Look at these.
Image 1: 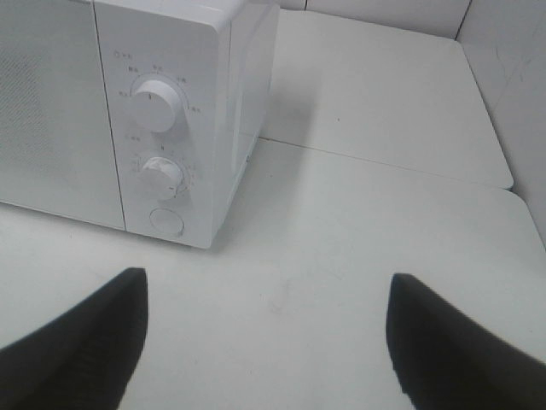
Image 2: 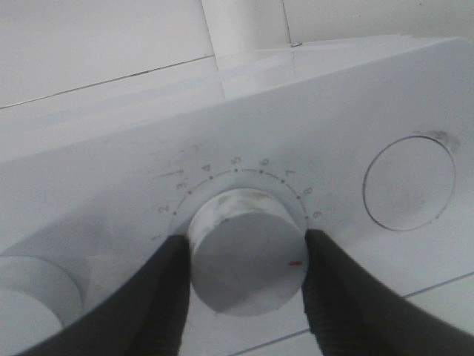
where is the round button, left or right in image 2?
right

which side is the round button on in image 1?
left

